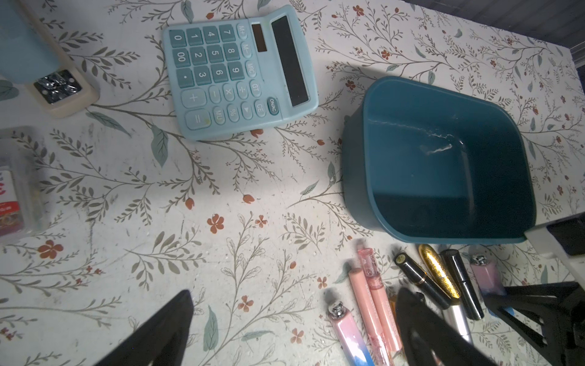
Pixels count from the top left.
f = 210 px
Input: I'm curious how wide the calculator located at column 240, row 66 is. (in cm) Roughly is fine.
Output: 15 cm.
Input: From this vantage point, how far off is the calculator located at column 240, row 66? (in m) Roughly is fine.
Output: 0.22 m.
